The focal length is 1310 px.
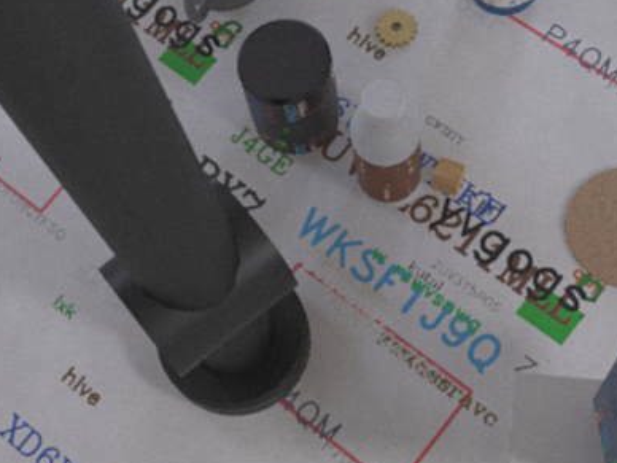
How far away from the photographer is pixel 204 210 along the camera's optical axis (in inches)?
28.92

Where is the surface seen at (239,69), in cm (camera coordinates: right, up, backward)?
(-5.4, 12.6, -100.9)

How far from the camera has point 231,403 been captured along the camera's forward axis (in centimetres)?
100.2

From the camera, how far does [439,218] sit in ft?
3.512

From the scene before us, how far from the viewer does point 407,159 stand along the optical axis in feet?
3.243

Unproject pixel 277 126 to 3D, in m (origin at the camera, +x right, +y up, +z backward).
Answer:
(-0.025, 0.084, -1.040)

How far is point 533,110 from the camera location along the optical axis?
43.02 inches

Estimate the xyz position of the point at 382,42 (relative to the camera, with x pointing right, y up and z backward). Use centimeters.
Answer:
(6.3, 16.2, -112.4)

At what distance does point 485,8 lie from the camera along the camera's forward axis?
1.121 m

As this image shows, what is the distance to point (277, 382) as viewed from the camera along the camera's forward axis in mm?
1004

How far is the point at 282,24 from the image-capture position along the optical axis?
1.016 metres

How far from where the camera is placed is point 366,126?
0.952 m
